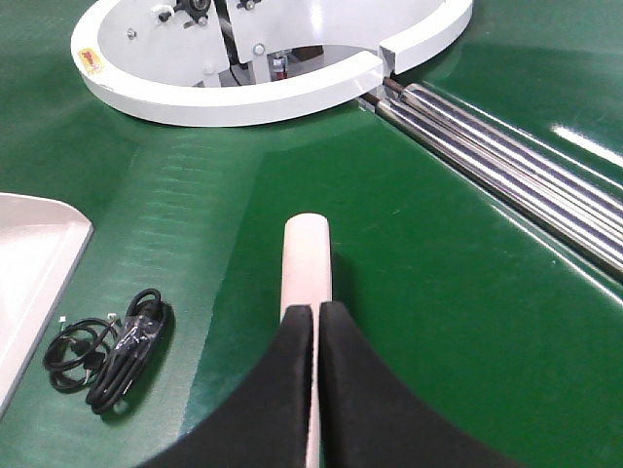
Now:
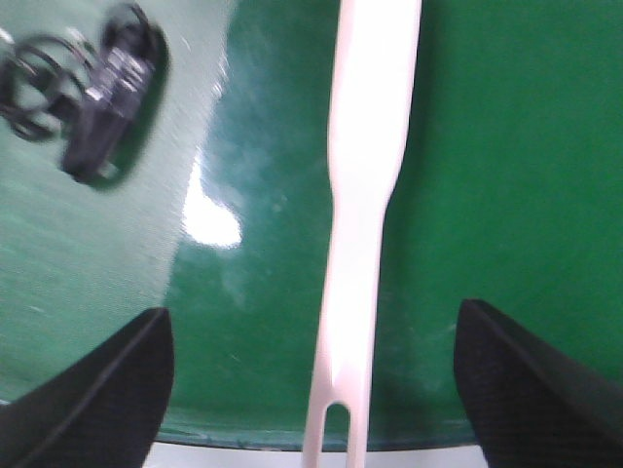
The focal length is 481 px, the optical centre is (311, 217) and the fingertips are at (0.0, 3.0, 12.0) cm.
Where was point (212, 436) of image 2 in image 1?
out of view
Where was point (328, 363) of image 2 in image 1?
out of view
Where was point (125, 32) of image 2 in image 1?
[145, 306]
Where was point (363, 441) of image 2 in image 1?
out of view
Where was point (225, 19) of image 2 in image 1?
[214, 293]
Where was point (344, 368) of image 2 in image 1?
out of view
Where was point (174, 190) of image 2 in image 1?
[171, 415]
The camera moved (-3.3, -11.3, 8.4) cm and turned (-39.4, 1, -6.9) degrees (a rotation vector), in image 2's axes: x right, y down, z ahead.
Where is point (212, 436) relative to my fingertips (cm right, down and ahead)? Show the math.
In image 1: out of view, so can't triangulate
Estimated depth ≈ 27.2 cm
Right of the camera = (x − centre x) × depth / focal length = (212 − 311) × 27.2 / 481 = -5.6 cm
Down from the camera = (y − centre y) × depth / focal length = (436 − 217) × 27.2 / 481 = 12.4 cm
Offset = (right, down, depth) − fingertips = (-5.6, 12.4, 27.2) − (0.0, 3.0, 12.0) = (-5.6, 9.4, 15.2) cm
Between the fingers? no
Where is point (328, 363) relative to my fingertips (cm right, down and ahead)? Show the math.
In image 1: out of view, so can't triangulate
Estimated depth ≈ 20.7 cm
Right of the camera = (x − centre x) × depth / focal length = (328 − 311) × 20.7 / 481 = 0.7 cm
Down from the camera = (y − centre y) × depth / focal length = (363 − 217) × 20.7 / 481 = 6.3 cm
Offset = (right, down, depth) − fingertips = (0.7, 6.3, 20.7) − (0.0, 3.0, 12.0) = (0.7, 3.3, 8.7) cm
Between the fingers? no
